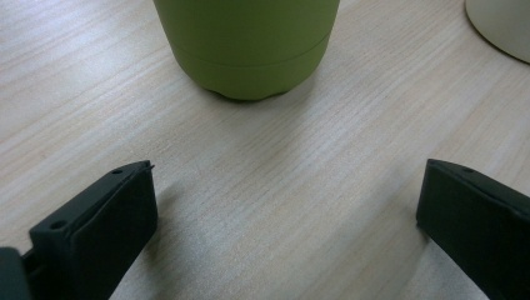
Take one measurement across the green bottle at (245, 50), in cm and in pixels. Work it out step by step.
Real size: about 6.0 cm
Opposite edges: (173, 50), (324, 50)
Size in pixels = 324 - 173 = 151 px
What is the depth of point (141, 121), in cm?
11.5
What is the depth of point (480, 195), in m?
0.063
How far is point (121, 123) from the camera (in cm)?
11.5
